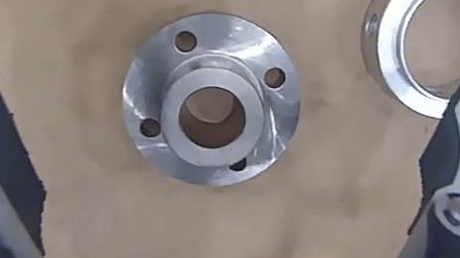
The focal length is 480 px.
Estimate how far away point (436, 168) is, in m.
0.103
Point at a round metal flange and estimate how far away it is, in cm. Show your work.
Position in the image: (231, 40)
Edge pixels: (123, 99), (300, 99)
Size in pixels = 300 − 123 = 177 px
Physical size ≈ 5.5 cm
Distance = focal length × physical size ÷ size in pixels = 480 × 5.5 ÷ 177 = 14.9 cm
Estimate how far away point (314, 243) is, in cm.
16.5
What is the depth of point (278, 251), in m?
0.166
